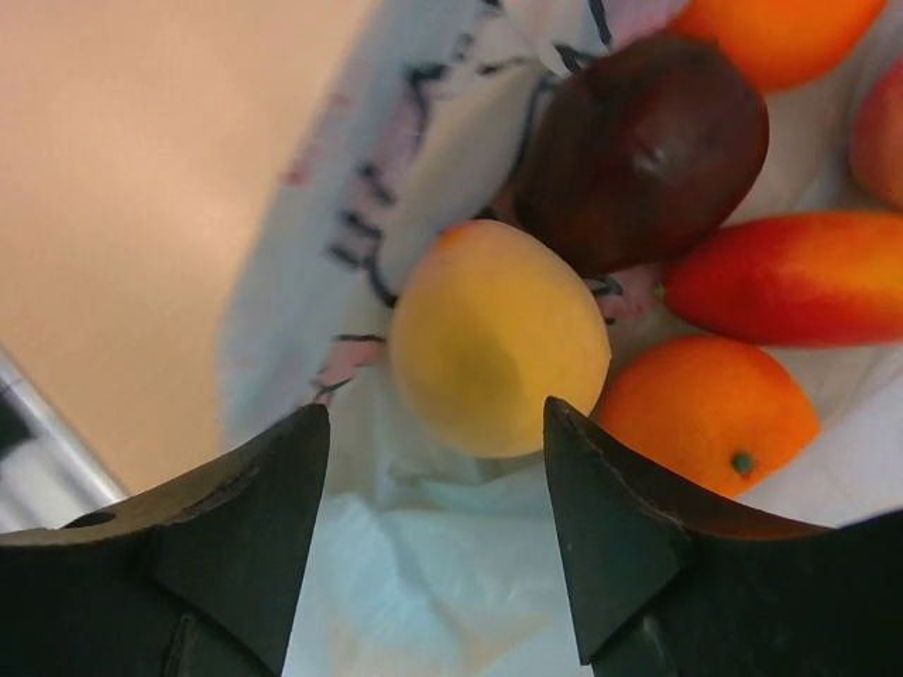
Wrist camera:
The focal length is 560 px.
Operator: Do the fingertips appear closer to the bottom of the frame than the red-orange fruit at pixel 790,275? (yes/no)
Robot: Yes.
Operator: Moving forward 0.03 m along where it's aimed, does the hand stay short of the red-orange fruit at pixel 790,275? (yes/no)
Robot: Yes.
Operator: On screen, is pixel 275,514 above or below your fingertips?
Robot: In the photo, pixel 275,514 is below the fingertips.
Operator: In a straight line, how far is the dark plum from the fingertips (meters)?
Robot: 0.103 m from the fingertips.
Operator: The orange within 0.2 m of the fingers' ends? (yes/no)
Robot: Yes.
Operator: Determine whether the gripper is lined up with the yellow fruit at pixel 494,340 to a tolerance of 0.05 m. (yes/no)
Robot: Yes.
